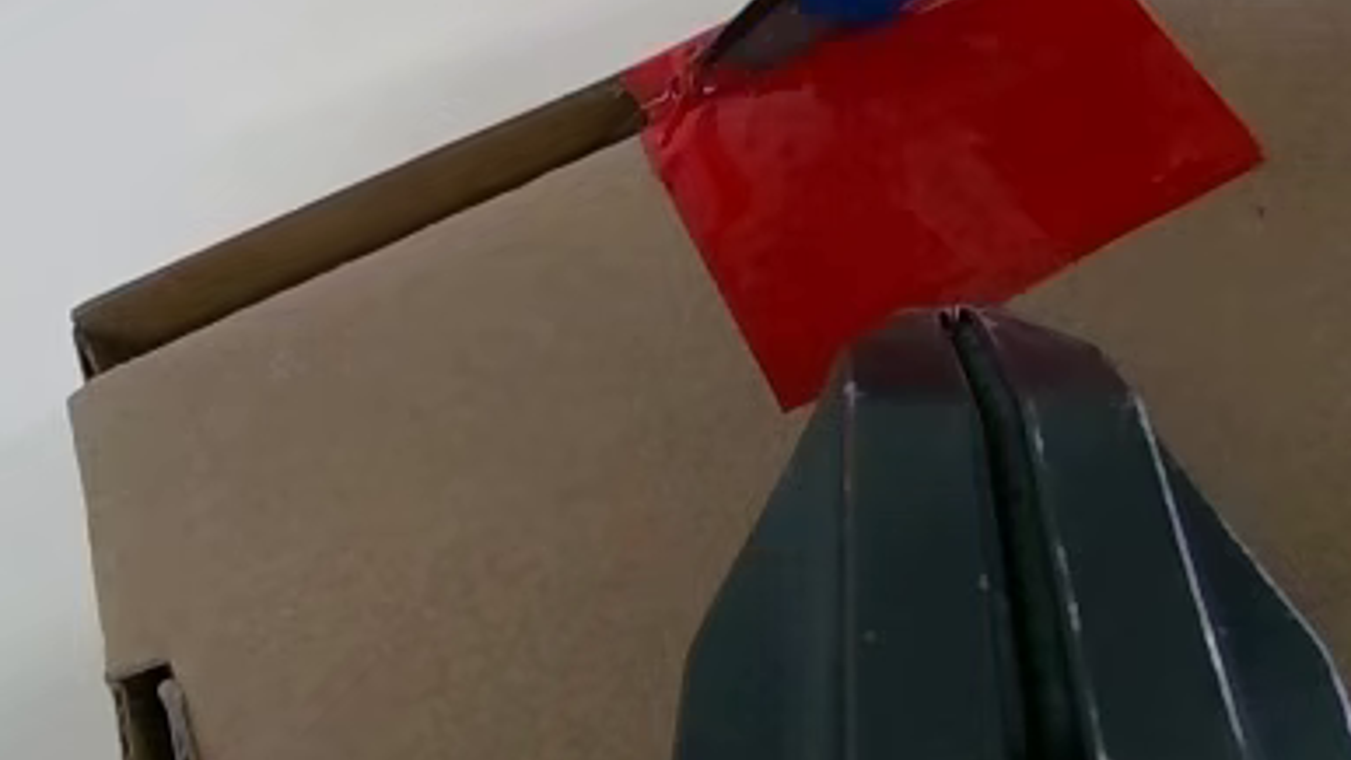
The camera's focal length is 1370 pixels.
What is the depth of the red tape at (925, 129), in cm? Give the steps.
True size ≈ 4.7 cm
Edge pixels: (698, 245), (1151, 15)
Size in pixels = √((1151 - 698)² + (245 - 15)²) = 508 px
Distance = focal length × true size / size in pixels = 1370 × 4.7 / 508 = 12.7 cm
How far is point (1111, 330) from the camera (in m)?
0.110
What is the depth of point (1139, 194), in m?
0.116
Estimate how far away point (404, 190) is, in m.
0.126
